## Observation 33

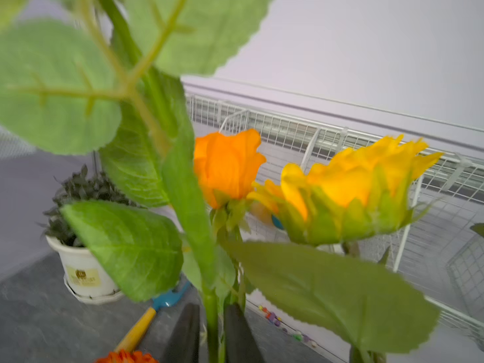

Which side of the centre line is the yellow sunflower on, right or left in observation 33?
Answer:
right
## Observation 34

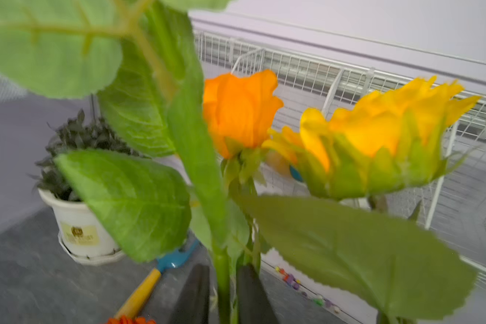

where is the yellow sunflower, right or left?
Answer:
right
